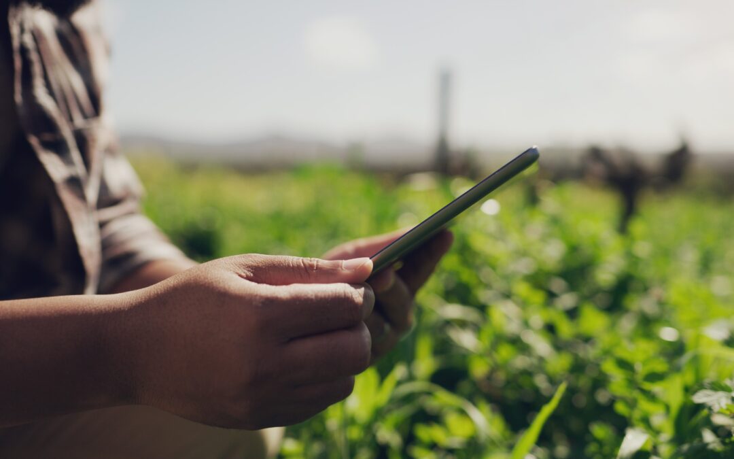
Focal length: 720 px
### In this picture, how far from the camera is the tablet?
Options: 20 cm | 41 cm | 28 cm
41 cm

